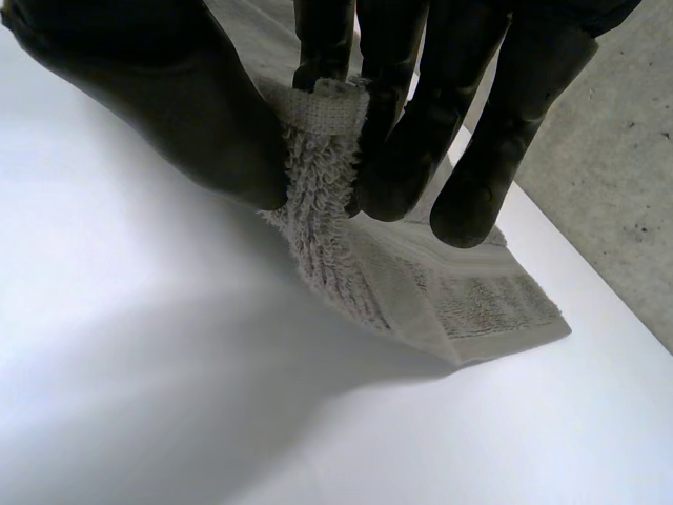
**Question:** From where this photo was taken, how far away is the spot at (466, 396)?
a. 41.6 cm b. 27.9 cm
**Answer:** b.

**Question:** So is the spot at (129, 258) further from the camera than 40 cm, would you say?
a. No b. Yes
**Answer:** a.

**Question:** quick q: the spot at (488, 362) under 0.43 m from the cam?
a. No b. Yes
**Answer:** b.

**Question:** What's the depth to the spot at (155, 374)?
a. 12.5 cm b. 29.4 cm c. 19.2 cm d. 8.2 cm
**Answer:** c.

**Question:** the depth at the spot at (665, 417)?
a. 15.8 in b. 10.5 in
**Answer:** a.

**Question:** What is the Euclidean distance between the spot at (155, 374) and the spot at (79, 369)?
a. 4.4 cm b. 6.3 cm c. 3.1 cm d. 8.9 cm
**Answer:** c.

